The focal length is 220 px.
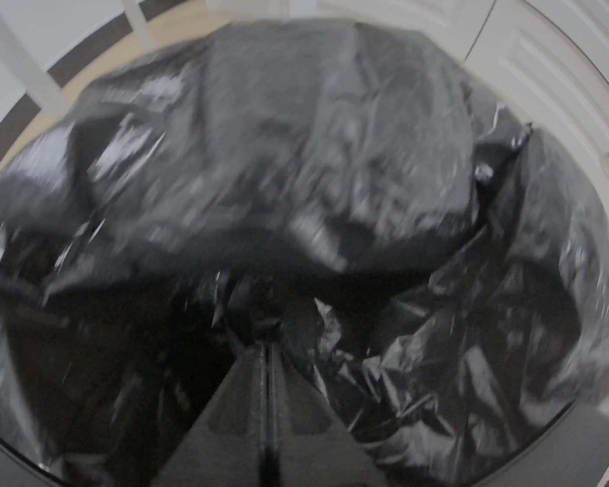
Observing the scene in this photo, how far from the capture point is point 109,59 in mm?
389

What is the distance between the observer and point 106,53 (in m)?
0.401

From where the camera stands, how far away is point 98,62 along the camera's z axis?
0.388 m

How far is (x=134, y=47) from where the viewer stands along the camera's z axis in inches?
15.78

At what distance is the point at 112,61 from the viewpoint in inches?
15.16
